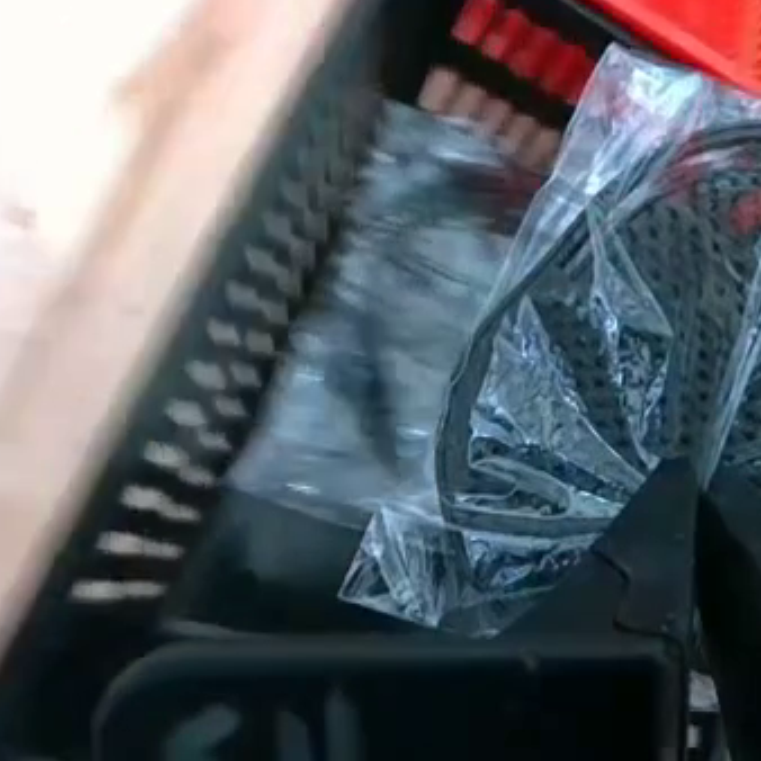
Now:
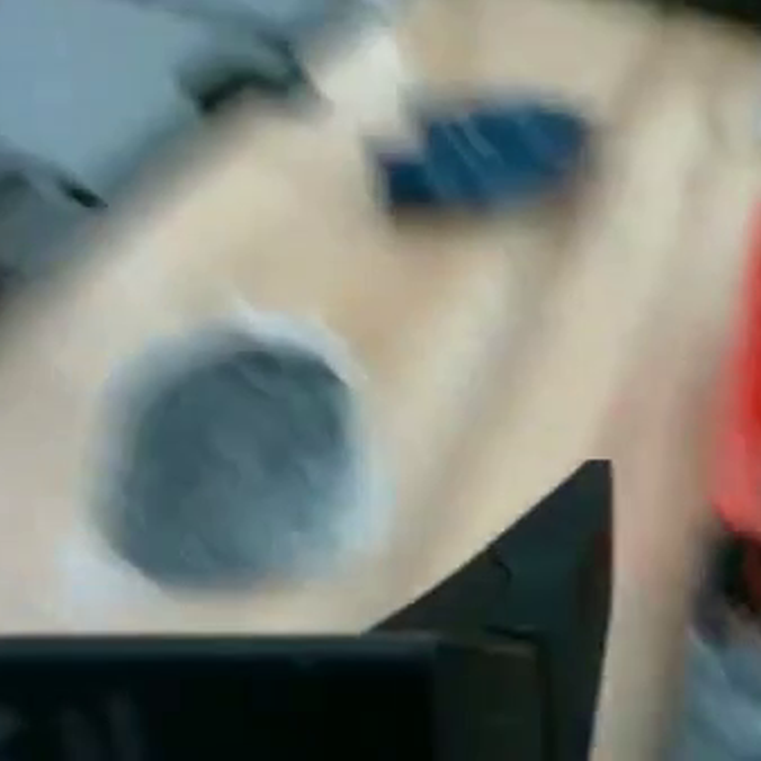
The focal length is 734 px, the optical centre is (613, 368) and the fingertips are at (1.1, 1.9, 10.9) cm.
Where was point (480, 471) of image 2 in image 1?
out of view
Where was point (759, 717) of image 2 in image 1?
[441, 241]
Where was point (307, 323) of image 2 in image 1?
out of view
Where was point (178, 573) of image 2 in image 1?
out of view
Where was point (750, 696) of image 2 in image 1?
[429, 196]
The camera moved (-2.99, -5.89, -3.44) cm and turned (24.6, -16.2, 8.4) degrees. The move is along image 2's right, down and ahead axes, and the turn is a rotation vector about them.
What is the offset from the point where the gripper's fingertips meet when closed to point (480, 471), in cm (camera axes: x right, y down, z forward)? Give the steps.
Same point in image 1: out of view, so can't triangulate
Depth by eye ~ 26.5 cm
Right of the camera = (x - centre x) * depth / focal length = (480 - 613) * 26.5 / 734 = -4.8 cm
Down from the camera = (y - centre y) * depth / focal length = (471 - 368) * 26.5 / 734 = 3.7 cm
From the fingertips = (right, down, depth) - fingertips = (-4.8, 3.7, 26.5) - (1.1, 1.9, 10.9) = (-5.9, 1.8, 15.6) cm
Would closing now pinch that exact spot? no
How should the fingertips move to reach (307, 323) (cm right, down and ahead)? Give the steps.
Same point in image 1: out of view, so can't triangulate
Depth by eye ~ 29.4 cm
Right of the camera ~ -12.4 cm
Down from the camera ~ -1.9 cm
From the fingertips = (right, down, depth) - fingertips = (-12.4, -1.9, 29.4) - (1.1, 1.9, 10.9) = (-13.5, -3.8, 18.5) cm
Would closing now pinch that exact spot? no
